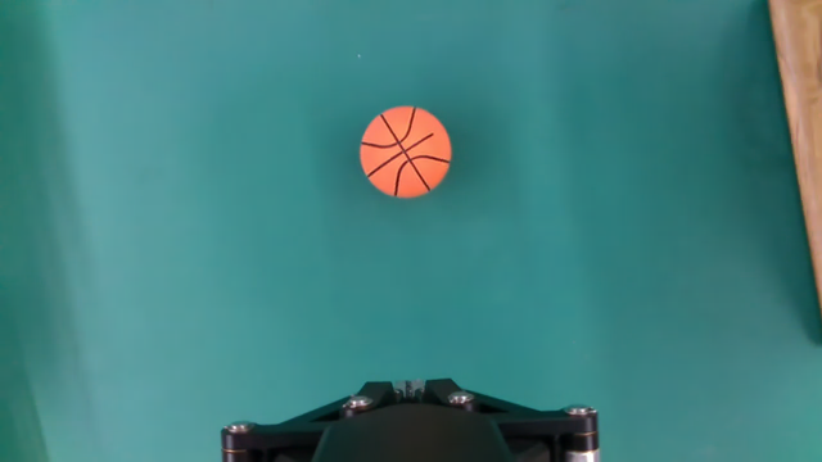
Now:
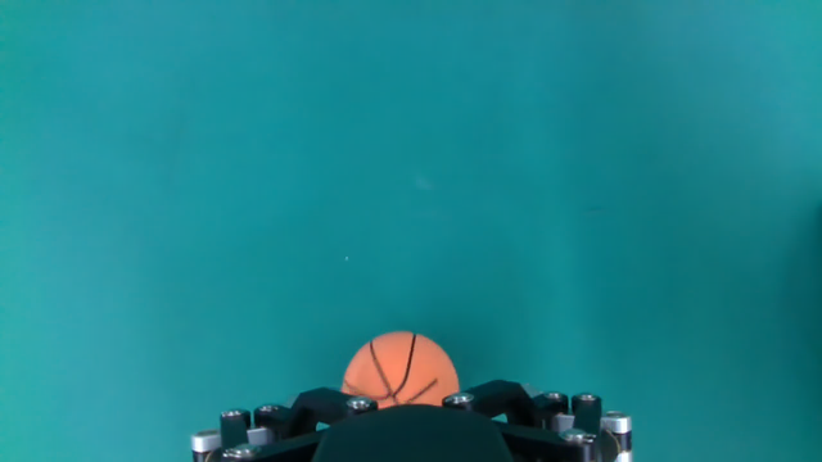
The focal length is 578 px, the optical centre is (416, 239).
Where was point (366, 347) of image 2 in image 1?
[378, 117]
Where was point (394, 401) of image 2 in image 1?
[401, 146]
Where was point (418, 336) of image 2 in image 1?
[417, 109]
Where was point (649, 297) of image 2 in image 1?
[600, 78]
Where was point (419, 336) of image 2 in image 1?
[418, 109]
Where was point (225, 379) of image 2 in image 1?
[270, 157]
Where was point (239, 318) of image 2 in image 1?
[278, 109]
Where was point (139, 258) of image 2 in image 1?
[195, 63]
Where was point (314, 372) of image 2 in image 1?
[338, 150]
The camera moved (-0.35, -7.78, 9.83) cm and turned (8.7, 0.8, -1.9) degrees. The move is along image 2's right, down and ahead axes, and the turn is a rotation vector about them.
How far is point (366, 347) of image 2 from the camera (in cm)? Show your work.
In image 1: (378, 117)
Lens distortion: small
Without the rotation = (378, 117) rotated by (-8.7, -0.8, 1.9) degrees = (373, 205)
Disparity in y = 205 - 347 = -142 px
Pixels from centre = 205 - 239 = -34 px
Depth = (focal length · move down - pixels from centre · move ahead) / disparity = (578 · (-7.78) - (-34) · 9.83) / (-142) = (-4496.84 - (-334.22)) / (-142) = -4162.62 / (-142) = 29.3 cm
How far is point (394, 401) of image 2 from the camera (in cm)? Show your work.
In image 1: (401, 146)
Lens distortion: small
Without the rotation = (401, 146) rotated by (-8.7, -0.8, 1.9) degrees = (395, 234)
Disparity in y = 234 - 401 = -167 px
Pixels from centre = 234 - 239 = -5 px
Depth = (focal length · move down - pixels from centre · move ahead) / disparity = (578 · (-7.78) - (-5) · 9.83) / (-167) = (-4496.84 - (-49.15)) / (-167) = -4447.69 / (-167) = 26.6 cm
